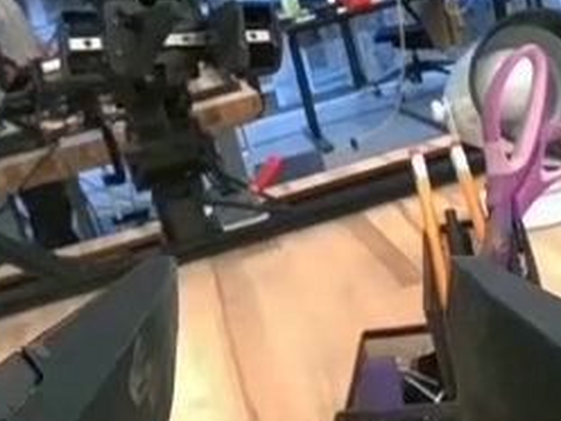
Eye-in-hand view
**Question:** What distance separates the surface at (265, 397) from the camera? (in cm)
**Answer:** 48.2 cm

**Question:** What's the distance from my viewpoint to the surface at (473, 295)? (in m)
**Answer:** 0.096 m

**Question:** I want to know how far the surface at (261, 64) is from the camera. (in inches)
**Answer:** 24.5 in

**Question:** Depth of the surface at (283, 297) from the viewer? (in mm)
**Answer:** 614 mm

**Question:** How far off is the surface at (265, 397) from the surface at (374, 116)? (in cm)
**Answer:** 395.5 cm

